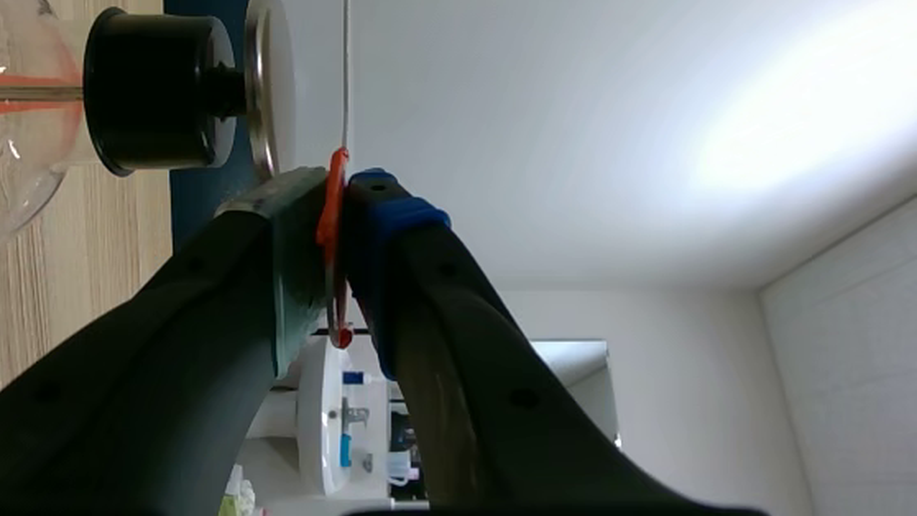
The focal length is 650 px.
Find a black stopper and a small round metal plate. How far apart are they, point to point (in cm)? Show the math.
Black stopper: at (158, 91), depth ≈ 13.7 cm
Small round metal plate: at (268, 45), depth ≈ 13.6 cm
Difference across the image ≈ 2.6 cm
Depth difference = 13.7 − 13.6 = 0.1 cm
Total distance = √(difference across the image² + depth difference²) = √(2.6² + 0.1²) = 2.6 cm
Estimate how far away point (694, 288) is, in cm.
260.3
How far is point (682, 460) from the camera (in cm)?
235.1
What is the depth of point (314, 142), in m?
1.640
